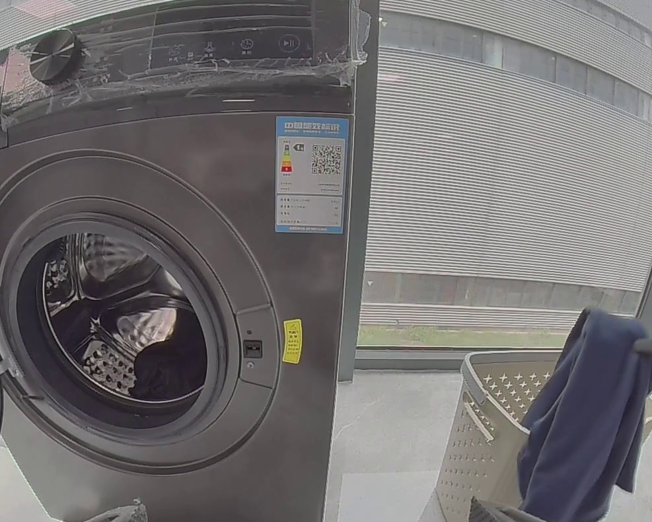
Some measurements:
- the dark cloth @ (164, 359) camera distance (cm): 59
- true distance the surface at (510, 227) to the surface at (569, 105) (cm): 52
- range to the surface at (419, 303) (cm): 125
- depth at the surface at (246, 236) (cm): 34
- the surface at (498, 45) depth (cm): 103
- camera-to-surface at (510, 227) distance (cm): 120
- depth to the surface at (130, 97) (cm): 30
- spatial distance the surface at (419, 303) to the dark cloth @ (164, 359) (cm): 93
